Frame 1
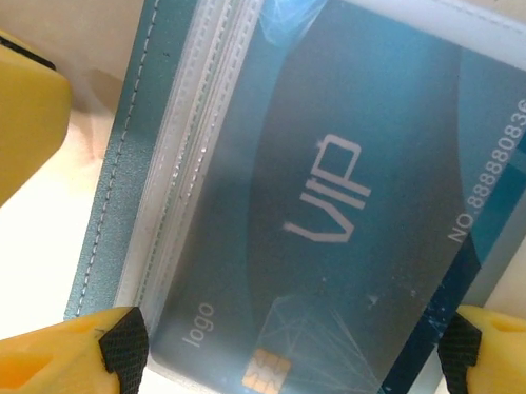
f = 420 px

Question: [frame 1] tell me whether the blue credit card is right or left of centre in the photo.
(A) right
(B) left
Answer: (A)

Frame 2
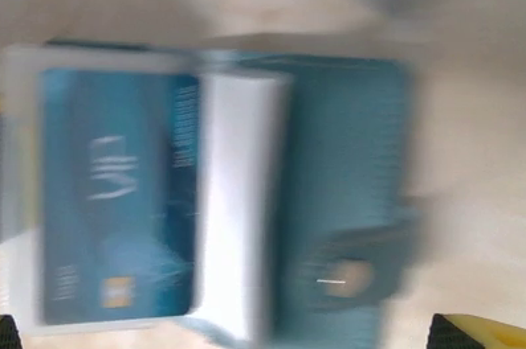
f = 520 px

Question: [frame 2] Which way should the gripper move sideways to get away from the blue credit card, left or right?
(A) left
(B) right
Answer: (B)

